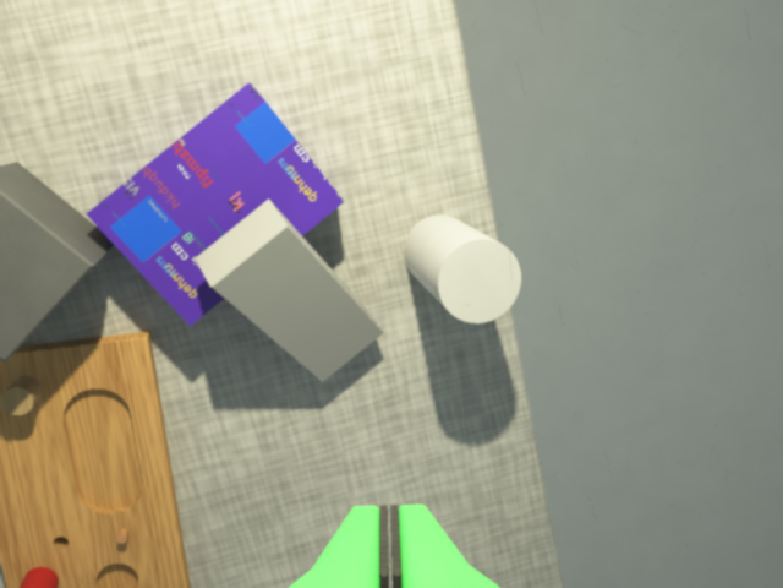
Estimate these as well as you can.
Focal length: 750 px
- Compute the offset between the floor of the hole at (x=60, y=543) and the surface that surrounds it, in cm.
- 0.8cm.
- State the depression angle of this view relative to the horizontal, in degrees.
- 72°.
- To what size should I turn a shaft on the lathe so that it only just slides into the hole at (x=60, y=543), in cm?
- 0.8cm.
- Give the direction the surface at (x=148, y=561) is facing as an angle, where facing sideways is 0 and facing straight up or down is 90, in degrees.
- 90°.
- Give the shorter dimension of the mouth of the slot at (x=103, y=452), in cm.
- 3.4cm.
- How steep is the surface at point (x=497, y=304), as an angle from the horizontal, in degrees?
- 0°.
